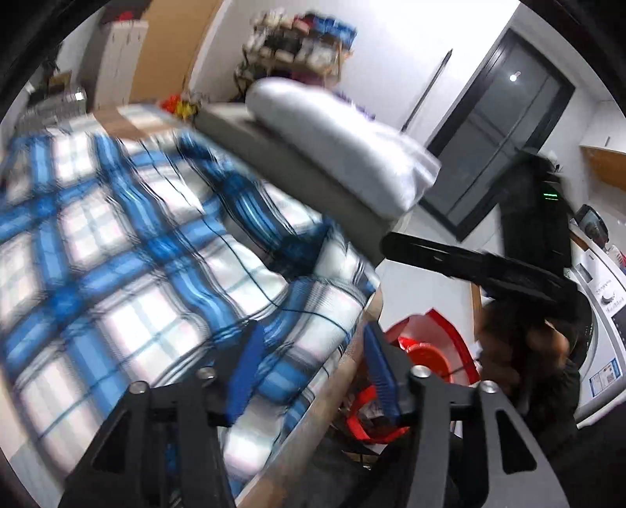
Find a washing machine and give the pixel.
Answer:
(603, 324)

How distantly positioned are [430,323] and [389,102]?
115.2cm

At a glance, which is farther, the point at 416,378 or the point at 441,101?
the point at 441,101

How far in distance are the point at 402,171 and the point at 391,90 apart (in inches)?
44.29

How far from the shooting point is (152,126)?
290mm

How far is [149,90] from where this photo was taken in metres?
1.162

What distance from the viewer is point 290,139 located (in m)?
0.307

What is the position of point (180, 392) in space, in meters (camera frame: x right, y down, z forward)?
(-0.044, 0.041, 0.062)

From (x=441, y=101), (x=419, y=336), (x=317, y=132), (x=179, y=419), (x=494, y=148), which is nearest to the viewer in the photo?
(x=179, y=419)

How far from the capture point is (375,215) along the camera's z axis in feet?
0.958

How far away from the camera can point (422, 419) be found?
0.053 m

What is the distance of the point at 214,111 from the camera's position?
0.306m

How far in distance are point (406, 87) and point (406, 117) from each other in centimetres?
17.5

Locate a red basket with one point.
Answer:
[427,364]

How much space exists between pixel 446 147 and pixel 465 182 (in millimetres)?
308

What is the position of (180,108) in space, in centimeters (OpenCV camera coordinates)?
(-87.2, -103.1, 113.4)

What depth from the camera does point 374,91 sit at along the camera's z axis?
102.6cm

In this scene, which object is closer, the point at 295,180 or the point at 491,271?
the point at 491,271

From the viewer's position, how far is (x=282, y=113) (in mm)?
288
